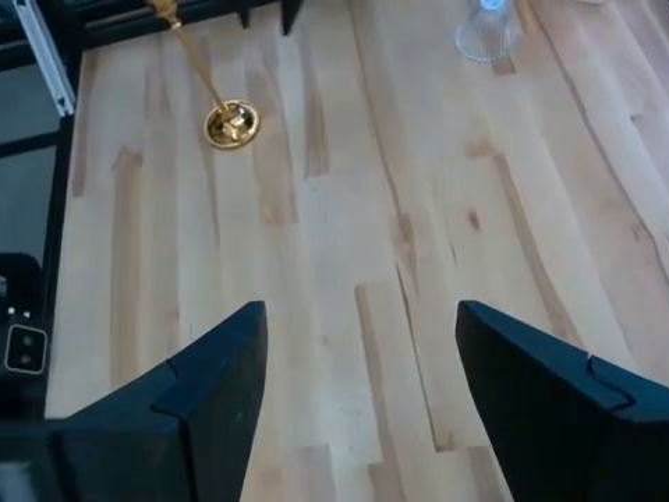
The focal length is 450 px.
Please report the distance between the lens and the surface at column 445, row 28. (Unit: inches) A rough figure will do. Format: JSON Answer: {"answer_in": 21}
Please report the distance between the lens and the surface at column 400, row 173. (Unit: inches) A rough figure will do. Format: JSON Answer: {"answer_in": 19}
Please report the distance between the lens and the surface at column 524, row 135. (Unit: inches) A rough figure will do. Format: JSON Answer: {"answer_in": 19}
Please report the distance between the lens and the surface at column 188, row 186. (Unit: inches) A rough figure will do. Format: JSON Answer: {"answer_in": 20}
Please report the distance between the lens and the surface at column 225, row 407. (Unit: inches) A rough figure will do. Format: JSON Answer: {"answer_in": 3}
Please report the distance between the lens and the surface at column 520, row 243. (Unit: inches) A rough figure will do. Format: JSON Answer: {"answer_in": 17}
